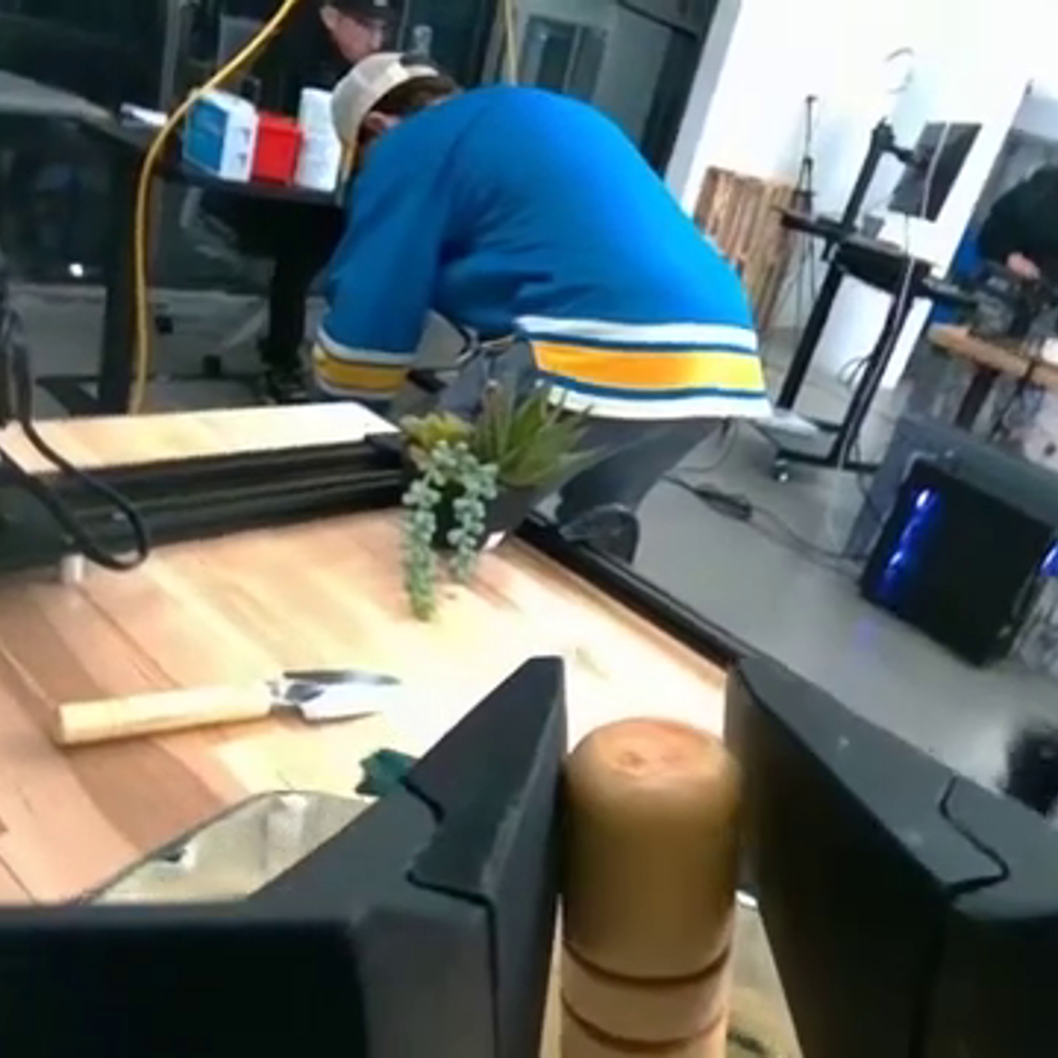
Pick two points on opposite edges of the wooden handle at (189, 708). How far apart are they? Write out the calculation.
Physical size ≈ 9.2 cm
Edge pixels: (58, 725), (271, 699)
Apparent size = √((271 - 58)² + (725 - 699)²) = 215 px
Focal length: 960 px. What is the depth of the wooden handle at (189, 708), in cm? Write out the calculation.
Distance = focal length × physical size / apparent size = 960 × 9.2 / 215 = 41.1 cm
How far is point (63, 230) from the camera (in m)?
3.06
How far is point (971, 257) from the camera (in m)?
3.25
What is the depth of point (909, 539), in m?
2.81
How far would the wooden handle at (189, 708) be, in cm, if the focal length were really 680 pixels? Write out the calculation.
Distance = focal length × physical size / apparent size = 680 × 9.2 / 215 = 29.1 cm
